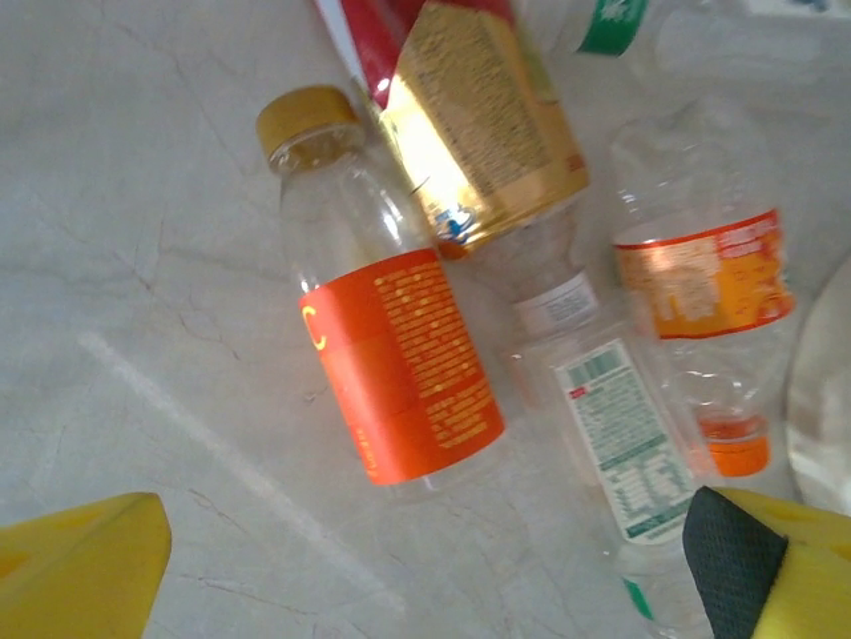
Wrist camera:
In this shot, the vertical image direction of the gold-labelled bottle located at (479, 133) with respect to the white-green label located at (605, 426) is up.
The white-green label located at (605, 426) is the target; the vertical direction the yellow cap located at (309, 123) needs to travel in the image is down.
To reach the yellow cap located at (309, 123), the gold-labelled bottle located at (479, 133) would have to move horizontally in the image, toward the left.
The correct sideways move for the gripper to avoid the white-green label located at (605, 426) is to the left.
